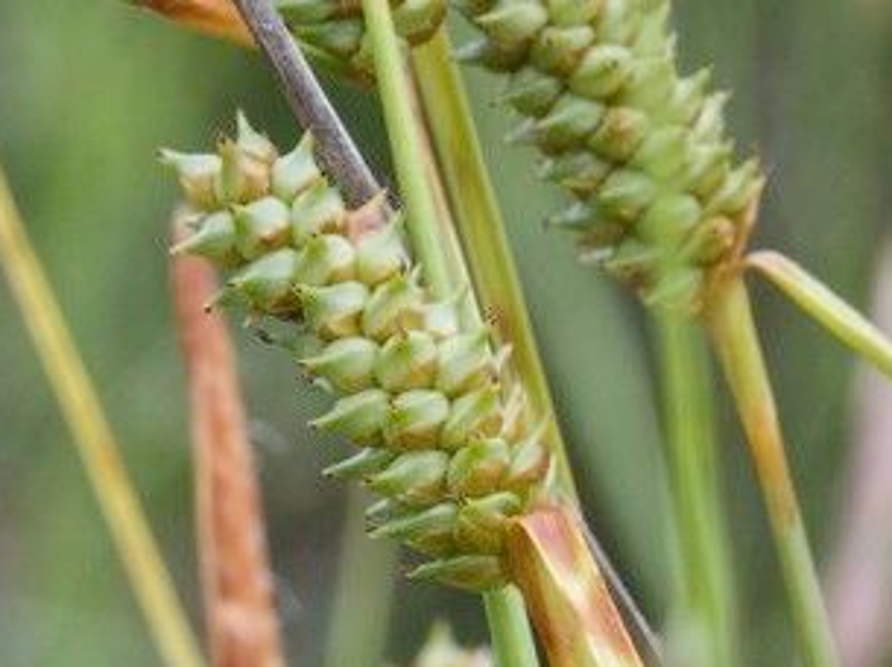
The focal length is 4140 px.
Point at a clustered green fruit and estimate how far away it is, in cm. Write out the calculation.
Location: (378, 355)
Edges: (220, 144), (507, 577)
Size in pixels = sqrt((507 - 220)**2 + (577 - 144)**2) = 519 px
Physical size ~ 1.8 cm
Depth = focal length * physical size / size in pixels = 4140 * 1.8 / 519 = 14.4 cm
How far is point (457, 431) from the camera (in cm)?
14.4
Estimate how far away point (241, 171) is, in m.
0.14
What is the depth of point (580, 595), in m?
0.15
